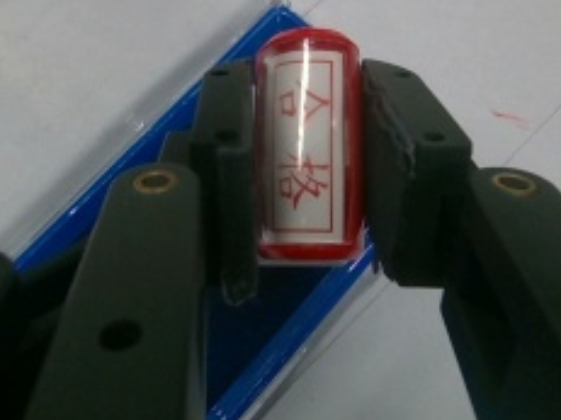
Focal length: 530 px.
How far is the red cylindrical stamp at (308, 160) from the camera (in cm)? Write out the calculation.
Actual size: about 4.7 cm
Edges: (308, 30), (308, 260)
Apparent size = 260 - 30 = 230 px
Depth = focal length * actual size / apparent size = 530 * 4.7 / 230 = 10.8 cm
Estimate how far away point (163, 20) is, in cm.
20.7
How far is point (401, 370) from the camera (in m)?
0.17
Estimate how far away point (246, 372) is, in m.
0.15
